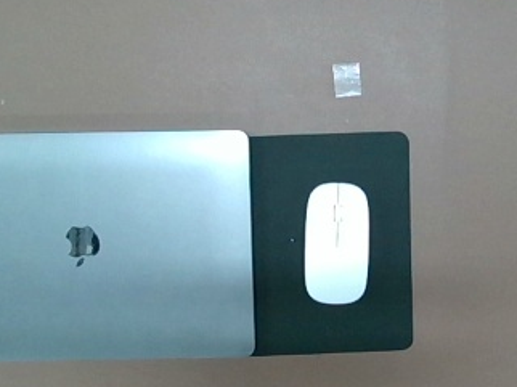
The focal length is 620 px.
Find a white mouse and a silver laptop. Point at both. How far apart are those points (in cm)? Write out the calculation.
White mouse: pixel (339, 206), depth ≈ 57.8 cm
Silver laptop: pixel (74, 246), depth ≈ 56.5 cm
Difference across the image ≈ 24.4 cm
Depth difference = 57.8 - 56.5 = 1.3 cm
Total distance = sqrt(difference across the image^2 + depth difference^2) = sqrt(24.4^2 + 1.3^2) = 24.4 cm
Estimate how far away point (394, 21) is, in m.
0.566
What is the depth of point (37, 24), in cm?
55.9
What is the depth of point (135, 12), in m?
0.560
